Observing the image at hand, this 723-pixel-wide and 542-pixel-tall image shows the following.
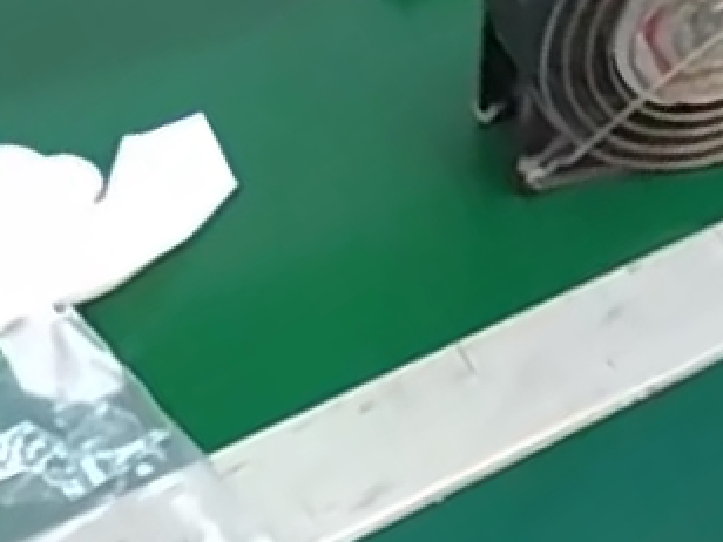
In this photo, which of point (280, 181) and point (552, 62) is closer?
point (552, 62)

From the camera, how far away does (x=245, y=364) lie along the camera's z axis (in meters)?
1.07

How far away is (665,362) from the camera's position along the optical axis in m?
0.40

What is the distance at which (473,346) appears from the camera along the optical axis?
0.41m

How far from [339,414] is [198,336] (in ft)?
2.25

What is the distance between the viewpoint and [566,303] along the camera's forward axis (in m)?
0.42

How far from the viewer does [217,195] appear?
1.506ft

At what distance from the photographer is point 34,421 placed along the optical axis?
33.9 centimetres

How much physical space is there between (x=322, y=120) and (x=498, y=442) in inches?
25.80

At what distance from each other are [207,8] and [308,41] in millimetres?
74

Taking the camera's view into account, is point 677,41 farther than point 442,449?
Yes

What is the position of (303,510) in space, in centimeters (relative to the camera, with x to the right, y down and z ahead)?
(-1.5, 6.1, 37.1)

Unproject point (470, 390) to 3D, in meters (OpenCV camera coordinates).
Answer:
(0.030, 0.033, 0.396)

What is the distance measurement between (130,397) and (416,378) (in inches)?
3.23

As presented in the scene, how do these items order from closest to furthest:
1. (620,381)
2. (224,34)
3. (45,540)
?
(45,540) → (620,381) → (224,34)

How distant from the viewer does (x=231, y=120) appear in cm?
102.9

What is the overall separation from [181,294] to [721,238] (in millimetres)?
662

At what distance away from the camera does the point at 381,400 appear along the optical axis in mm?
395

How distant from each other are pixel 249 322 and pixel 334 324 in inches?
2.44

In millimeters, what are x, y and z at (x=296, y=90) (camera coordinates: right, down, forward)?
(-46, -127, 1018)

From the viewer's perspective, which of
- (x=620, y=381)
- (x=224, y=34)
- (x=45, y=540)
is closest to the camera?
(x=45, y=540)

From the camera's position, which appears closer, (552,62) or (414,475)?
(414,475)

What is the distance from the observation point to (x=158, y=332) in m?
1.05
